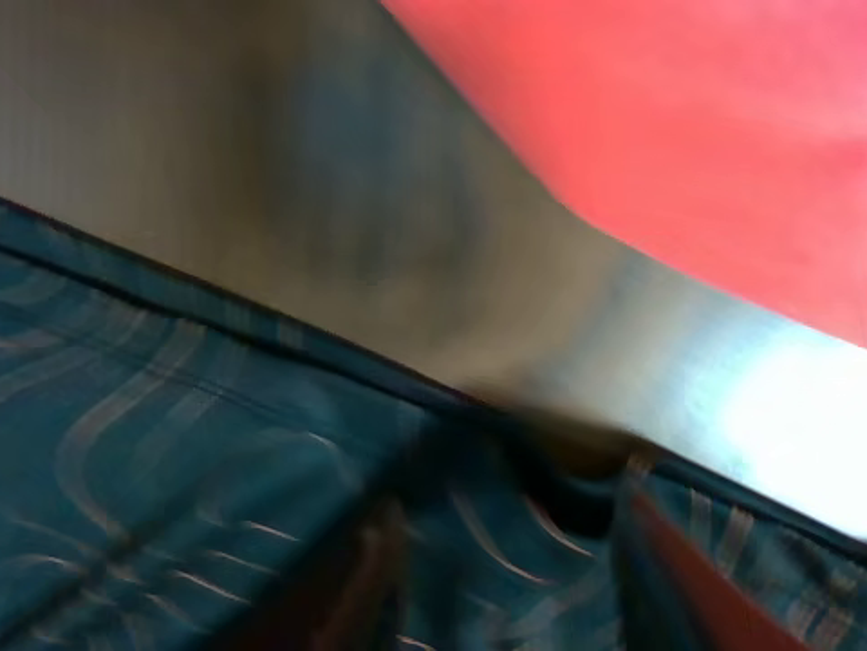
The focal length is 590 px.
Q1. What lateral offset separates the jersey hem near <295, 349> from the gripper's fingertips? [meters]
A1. 0.057 meters to the left.

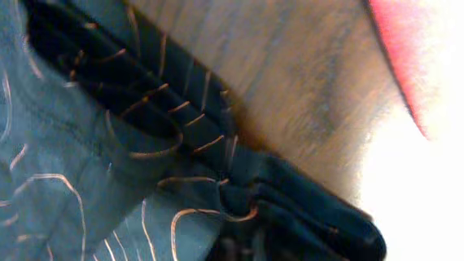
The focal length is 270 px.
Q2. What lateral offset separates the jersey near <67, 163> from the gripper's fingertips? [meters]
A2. 0.057 meters to the left.

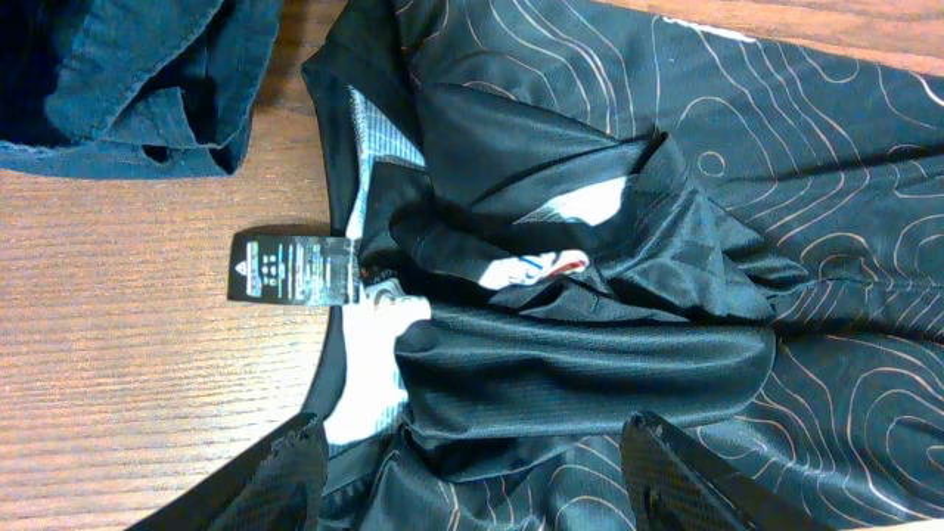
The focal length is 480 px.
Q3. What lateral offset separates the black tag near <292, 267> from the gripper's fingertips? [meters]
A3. 0.081 meters to the left.

